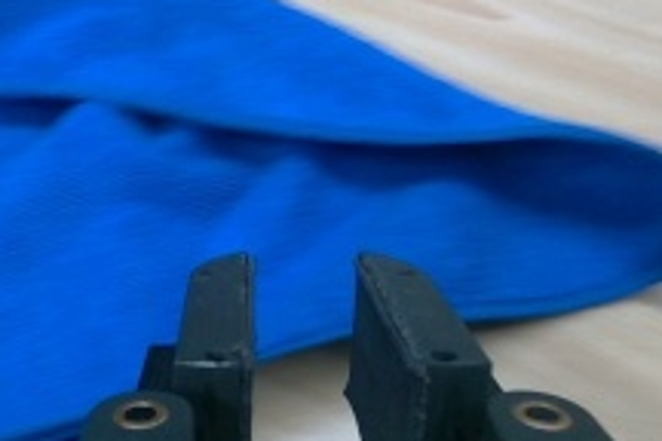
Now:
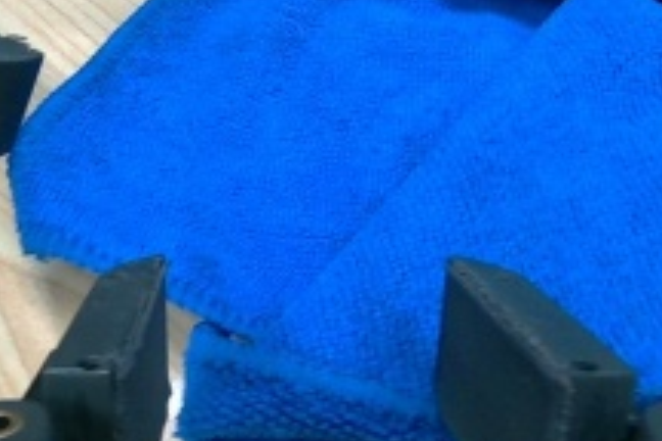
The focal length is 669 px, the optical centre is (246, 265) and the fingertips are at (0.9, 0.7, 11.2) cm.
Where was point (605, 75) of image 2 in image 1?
[63, 193]
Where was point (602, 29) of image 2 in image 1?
[71, 151]
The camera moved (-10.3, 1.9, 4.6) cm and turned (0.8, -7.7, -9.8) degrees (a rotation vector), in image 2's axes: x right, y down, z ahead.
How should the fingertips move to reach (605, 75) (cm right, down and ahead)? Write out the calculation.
In image 1: (63, 193)
Lens distortion: small
With the camera's turn undone = (63, 193) rotated by (-0.8, 7.7, 9.8) degrees = (170, 182)
Disparity in x = 170 - 605 = -435 px
Pixels from centre = 170 - 246 = -76 px
Depth = (focal length * move right - pixels from centre * move ahead) / disparity = (669 * (-10.3) - (-76) * 4.6) / (-435) = (-6890.7 - (-349.6)) / (-435) = -6541.1 / (-435) = 15.0 cm
Right of the camera = (x - centre x) * depth / focal length = (605 - 246) * 15.0 / 669 = 8.0 cm
Down from the camera = (y - centre y) * depth / focal length = (75 - 265) * 15.0 / 669 = -4.3 cm
From the fingertips = (right, down, depth) - fingertips = (8.0, -4.3, 15.0) - (0.9, 0.7, 11.2) = (7.1, -5.0, 3.8) cm
Between the fingers? no
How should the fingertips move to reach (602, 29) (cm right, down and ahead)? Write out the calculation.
In image 1: (71, 151)
Lens distortion: small
With the camera's turn undone = (71, 151) rotated by (-0.8, 7.7, 9.8) degrees = (185, 143)
Disparity in x = 185 - 602 = -417 px
Pixels from centre = 185 - 246 = -61 px
Depth = (focal length * move right - pixels from centre * move ahead) / disparity = (669 * (-10.3) - (-61) * 4.6) / (-417) = (-6890.7 - (-280.6)) / (-417) = -6610.1 / (-417) = 15.9 cm
Right of the camera = (x - centre x) * depth / focal length = (602 - 246) * 15.9 / 669 = 8.5 cm
Down from the camera = (y - centre y) * depth / focal length = (29 - 265) * 15.9 / 669 = -5.6 cm
From the fingertips = (right, down, depth) - fingertips = (8.5, -5.6, 15.9) - (0.9, 0.7, 11.2) = (7.6, -6.3, 4.7) cm
Between the fingers? no
